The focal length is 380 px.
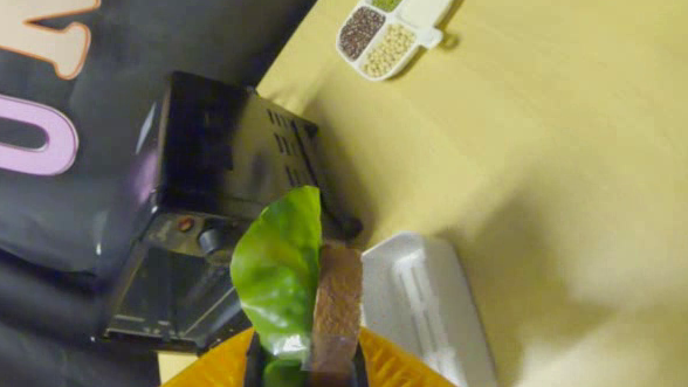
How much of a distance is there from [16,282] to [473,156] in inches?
48.05

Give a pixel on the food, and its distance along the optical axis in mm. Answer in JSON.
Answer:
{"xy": [310, 318], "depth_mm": 115}

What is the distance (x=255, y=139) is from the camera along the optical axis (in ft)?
1.178

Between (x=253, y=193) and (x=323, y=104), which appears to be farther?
(x=323, y=104)

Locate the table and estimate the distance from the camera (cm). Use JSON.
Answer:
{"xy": [603, 152], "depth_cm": 22.1}

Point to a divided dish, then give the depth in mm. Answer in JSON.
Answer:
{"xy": [394, 21], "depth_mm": 398}

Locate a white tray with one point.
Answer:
[434,304]

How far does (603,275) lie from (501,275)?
0.079 m

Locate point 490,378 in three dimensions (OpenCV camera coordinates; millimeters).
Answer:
(108, 151, 230)

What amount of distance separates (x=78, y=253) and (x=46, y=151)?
455 millimetres

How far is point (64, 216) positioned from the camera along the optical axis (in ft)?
2.694

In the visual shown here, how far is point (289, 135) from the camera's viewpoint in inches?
16.52

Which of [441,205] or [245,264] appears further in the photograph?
[441,205]

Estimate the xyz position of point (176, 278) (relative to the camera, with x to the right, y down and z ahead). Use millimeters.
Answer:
(-244, 147, 514)

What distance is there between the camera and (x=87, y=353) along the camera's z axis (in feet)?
2.802

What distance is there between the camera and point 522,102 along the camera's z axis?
0.277m

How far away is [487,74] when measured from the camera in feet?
1.002

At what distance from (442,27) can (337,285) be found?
34.2cm

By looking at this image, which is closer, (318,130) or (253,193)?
(253,193)

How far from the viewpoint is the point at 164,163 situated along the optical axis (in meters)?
0.265

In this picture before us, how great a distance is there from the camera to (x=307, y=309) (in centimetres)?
11.6

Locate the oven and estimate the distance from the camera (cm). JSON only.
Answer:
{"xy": [212, 213], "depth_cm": 26.0}
